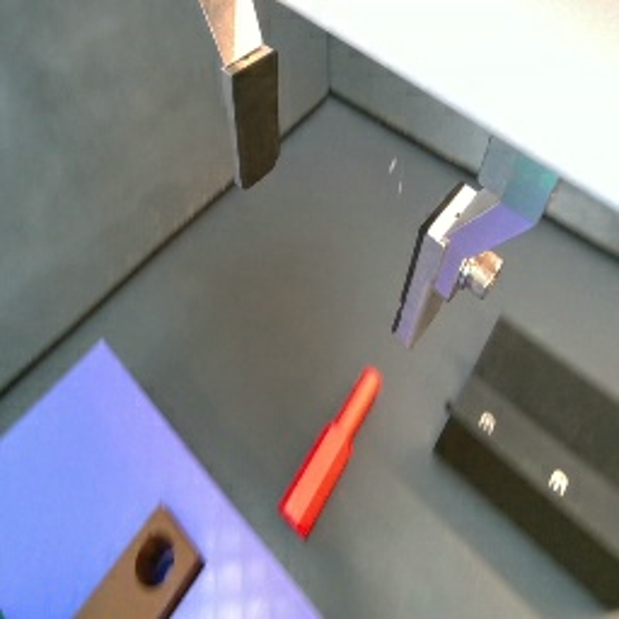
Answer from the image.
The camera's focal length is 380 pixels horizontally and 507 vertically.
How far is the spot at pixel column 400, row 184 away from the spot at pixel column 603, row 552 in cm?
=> 29
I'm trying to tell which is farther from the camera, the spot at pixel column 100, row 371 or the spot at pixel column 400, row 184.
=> spot at pixel column 400, row 184
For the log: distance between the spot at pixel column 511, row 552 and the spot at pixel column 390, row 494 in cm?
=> 8
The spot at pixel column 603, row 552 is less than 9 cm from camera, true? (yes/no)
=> no
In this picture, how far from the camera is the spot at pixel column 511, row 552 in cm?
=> 24
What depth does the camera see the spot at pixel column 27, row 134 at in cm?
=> 30
